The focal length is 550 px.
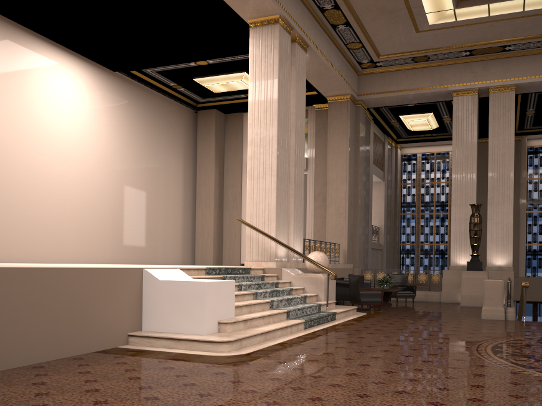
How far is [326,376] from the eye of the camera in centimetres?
497

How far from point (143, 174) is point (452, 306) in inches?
384

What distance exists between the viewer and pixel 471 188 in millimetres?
16350

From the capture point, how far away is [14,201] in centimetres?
1244

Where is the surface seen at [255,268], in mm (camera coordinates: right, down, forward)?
(-323, 1367, 11304)

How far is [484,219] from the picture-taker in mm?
22363

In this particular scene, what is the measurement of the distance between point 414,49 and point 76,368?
14.0 meters

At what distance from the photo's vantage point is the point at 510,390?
4507 millimetres

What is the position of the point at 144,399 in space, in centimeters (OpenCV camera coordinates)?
(-96, 148, 402)

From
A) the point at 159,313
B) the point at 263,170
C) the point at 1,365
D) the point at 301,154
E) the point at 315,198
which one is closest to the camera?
the point at 1,365

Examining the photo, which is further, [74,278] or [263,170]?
[263,170]

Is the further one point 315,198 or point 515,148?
point 515,148

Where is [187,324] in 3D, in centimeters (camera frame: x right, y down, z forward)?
(-104, 151, 675)

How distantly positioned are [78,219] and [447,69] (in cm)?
1146

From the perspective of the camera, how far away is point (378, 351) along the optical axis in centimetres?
650

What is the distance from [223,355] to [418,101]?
13.9 m

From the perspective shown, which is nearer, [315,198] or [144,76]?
[144,76]

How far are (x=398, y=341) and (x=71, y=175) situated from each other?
9.88 m

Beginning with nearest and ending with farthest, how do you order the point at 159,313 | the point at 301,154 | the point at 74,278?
the point at 74,278 < the point at 159,313 < the point at 301,154

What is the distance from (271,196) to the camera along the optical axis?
38.8ft

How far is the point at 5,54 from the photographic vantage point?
12.5 m

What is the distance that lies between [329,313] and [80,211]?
761 cm

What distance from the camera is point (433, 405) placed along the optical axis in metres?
3.95
